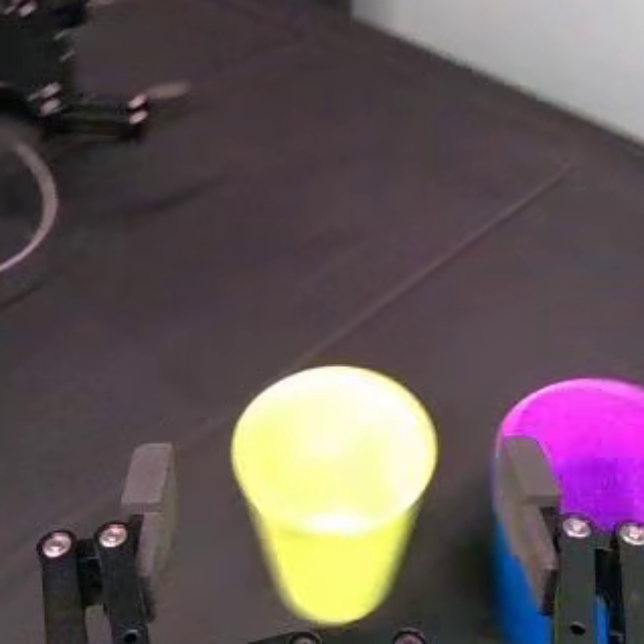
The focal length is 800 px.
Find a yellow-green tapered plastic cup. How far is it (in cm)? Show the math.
Position in the image: (333, 450)
Edges: (305, 370), (386, 595)
Apparent size = sqrt((386 - 305)^2 + (595 - 370)^2) = 239 px
True size: about 9.0 cm
Depth = focal length * true size / apparent size = 800 * 9.0 / 239 = 30.1 cm
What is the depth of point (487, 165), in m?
0.526
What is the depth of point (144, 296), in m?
0.441
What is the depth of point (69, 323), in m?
0.427
